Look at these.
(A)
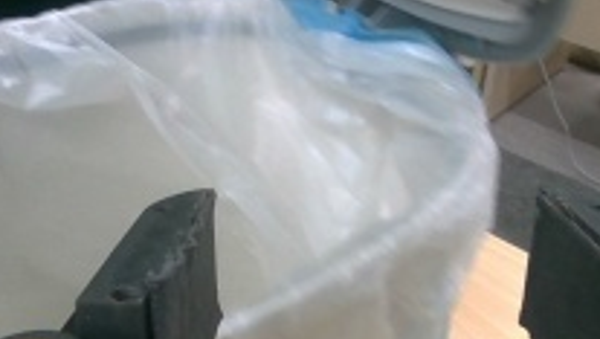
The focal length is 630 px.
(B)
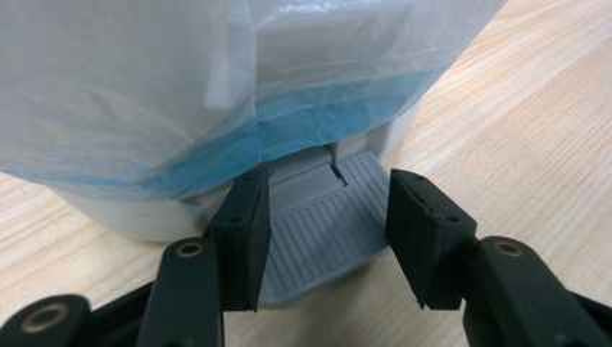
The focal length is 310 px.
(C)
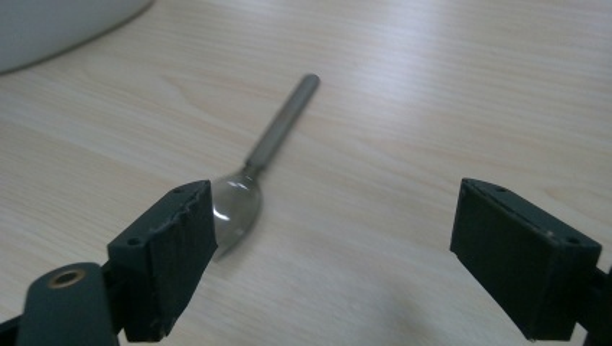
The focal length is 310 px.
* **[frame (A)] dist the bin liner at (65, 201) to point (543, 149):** 155.6 centimeters
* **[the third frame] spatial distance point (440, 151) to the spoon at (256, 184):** 10.2 centimeters
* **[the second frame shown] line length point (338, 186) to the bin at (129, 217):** 6.8 centimeters
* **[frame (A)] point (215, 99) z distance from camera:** 29.3 centimeters
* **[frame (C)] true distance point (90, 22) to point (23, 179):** 13.1 centimeters
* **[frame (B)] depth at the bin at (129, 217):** 10.0 centimeters
